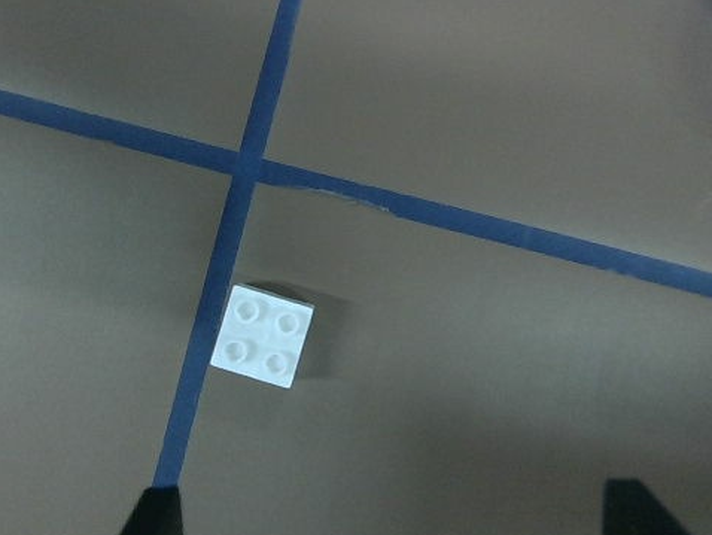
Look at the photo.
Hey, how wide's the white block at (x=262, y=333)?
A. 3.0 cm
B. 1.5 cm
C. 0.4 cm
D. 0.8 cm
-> A
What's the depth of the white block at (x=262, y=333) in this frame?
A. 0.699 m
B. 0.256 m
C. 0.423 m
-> B
